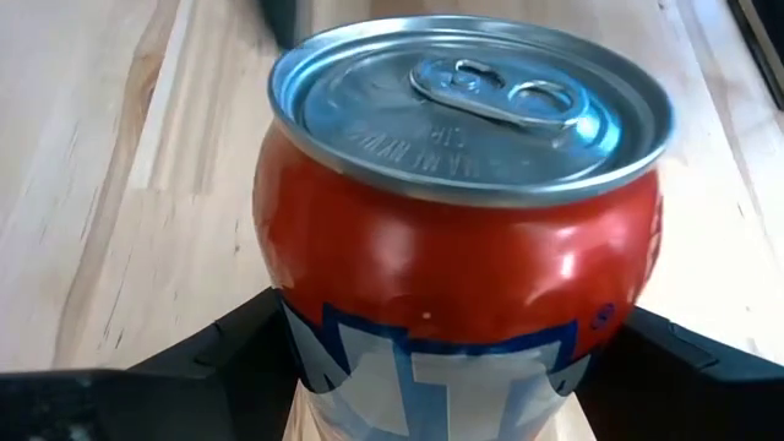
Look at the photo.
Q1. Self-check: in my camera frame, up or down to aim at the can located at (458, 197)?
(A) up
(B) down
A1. (A) up

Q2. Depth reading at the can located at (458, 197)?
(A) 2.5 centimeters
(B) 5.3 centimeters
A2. (B) 5.3 centimeters

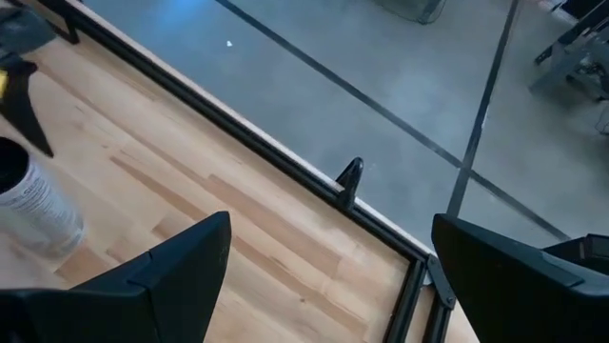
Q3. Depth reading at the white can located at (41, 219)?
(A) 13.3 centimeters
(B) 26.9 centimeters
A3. (B) 26.9 centimeters

